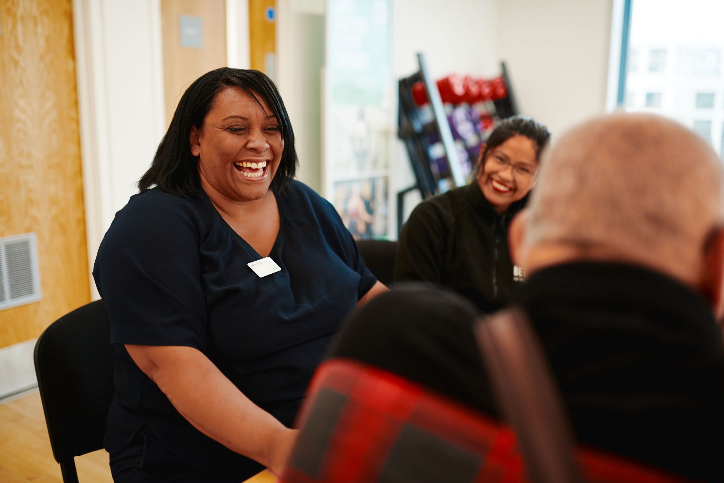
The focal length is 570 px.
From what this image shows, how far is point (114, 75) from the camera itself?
280 centimetres

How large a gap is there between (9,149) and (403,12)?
3.03m

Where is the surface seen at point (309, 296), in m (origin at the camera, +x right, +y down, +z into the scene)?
(-0.12, 0.13, 1.35)

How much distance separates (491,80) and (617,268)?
16.1 feet

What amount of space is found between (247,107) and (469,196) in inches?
34.3

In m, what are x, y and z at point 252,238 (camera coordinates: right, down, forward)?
(-0.27, -0.01, 1.40)

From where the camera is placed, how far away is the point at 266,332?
1.24m

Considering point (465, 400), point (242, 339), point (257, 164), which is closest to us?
point (465, 400)

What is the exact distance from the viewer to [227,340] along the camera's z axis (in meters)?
1.21

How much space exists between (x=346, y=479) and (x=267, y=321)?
29.0 inches

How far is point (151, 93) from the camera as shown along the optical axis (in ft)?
9.74

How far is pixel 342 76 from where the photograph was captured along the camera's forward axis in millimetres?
3756

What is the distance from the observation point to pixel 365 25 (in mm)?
3868

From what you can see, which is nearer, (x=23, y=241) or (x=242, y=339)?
(x=242, y=339)

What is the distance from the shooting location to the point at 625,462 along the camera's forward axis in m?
0.46

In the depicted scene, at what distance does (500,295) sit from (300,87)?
240 centimetres

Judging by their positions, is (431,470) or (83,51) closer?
(431,470)

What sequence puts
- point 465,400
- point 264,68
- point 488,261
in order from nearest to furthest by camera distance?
point 465,400 < point 488,261 < point 264,68

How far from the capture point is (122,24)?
279cm

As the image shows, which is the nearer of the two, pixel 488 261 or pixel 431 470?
pixel 431 470

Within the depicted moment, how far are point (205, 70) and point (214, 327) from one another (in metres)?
2.45

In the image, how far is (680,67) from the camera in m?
4.82

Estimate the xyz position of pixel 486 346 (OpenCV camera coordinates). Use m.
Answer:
(0.10, 0.09, 0.48)
